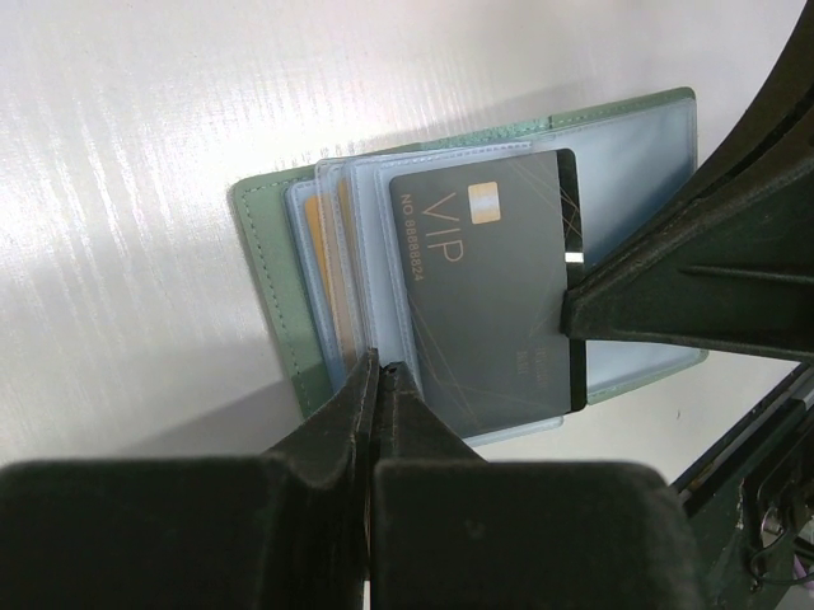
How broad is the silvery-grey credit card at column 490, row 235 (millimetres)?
about 51 millimeters
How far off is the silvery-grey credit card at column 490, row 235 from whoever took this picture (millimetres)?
about 142 millimeters
